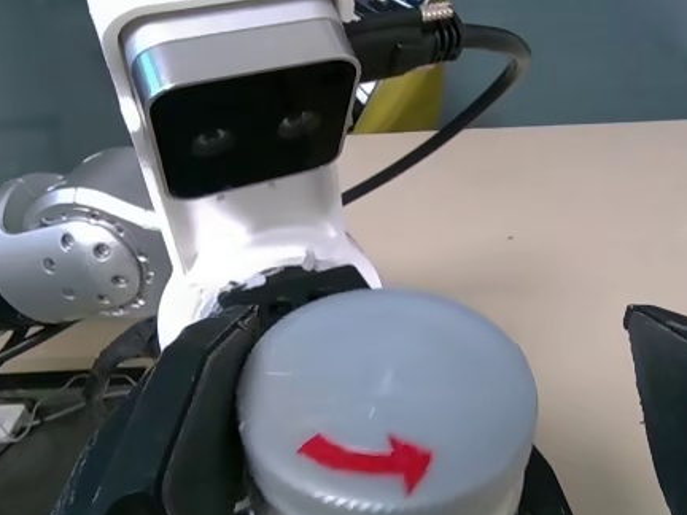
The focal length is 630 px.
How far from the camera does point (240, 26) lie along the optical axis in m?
0.130

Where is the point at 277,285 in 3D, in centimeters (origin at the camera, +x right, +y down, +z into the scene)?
(-1.7, 0.7, 16.7)

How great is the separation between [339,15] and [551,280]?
1.046 feet

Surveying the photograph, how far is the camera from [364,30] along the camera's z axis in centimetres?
14.2

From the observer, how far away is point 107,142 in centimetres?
139.9

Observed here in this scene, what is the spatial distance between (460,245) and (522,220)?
0.064 meters

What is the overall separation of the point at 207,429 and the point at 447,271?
1.189ft

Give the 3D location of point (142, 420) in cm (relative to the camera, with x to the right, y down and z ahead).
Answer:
(-2.7, 2.2, 8.6)

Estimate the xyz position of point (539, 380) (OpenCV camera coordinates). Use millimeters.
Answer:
(107, 68, 334)

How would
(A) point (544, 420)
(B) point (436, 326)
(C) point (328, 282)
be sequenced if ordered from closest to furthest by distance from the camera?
(B) point (436, 326) → (C) point (328, 282) → (A) point (544, 420)

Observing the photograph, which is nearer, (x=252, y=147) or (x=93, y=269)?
(x=252, y=147)

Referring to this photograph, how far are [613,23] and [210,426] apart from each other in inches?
51.45

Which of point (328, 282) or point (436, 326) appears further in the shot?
point (328, 282)

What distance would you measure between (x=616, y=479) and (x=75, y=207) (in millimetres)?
249

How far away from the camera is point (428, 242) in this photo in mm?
479

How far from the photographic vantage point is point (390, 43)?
144 mm

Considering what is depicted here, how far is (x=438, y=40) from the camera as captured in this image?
148 millimetres

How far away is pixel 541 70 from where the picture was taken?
4.049ft

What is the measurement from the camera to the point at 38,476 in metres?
1.156

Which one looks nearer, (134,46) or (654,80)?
(134,46)

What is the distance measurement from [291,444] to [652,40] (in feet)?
4.410

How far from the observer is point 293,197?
0.569 feet

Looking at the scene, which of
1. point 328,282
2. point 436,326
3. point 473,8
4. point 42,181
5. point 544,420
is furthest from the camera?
point 473,8
